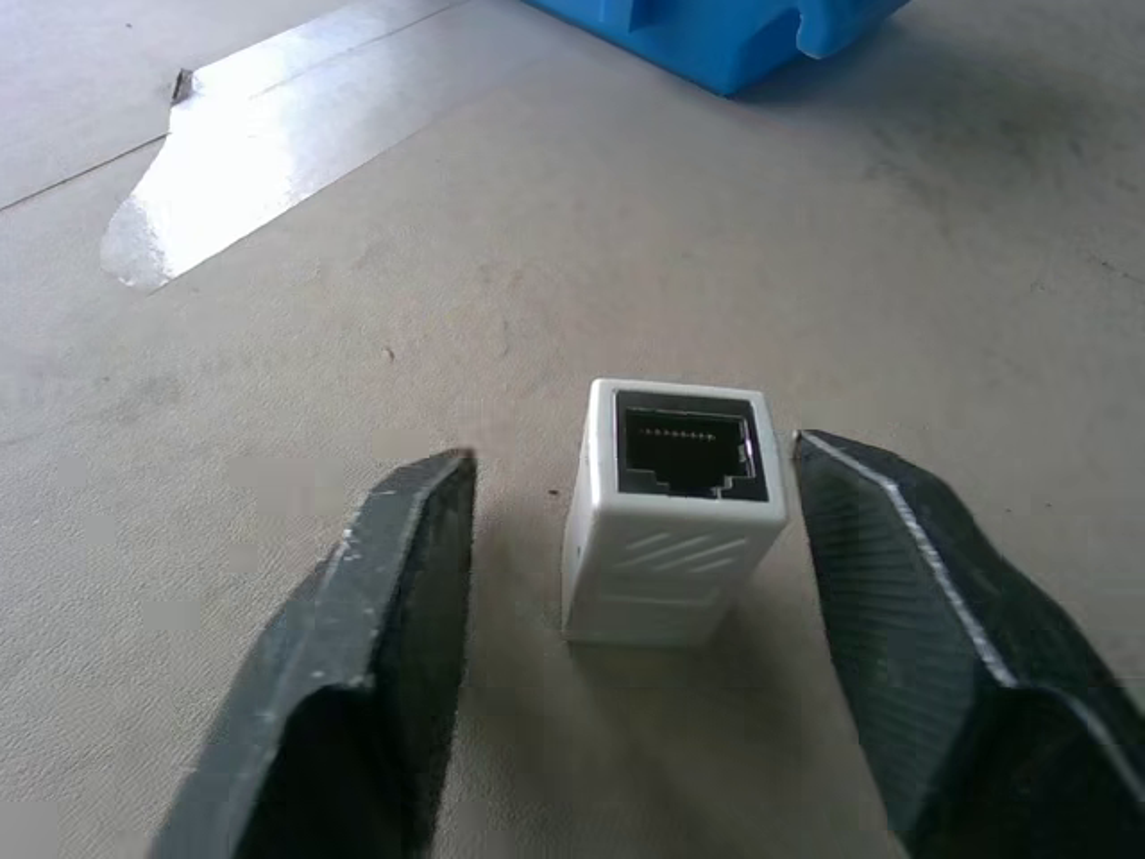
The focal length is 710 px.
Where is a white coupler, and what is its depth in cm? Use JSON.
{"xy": [675, 514], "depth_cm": 8.1}
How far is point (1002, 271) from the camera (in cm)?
14.2
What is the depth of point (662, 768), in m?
0.081
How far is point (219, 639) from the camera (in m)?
0.085
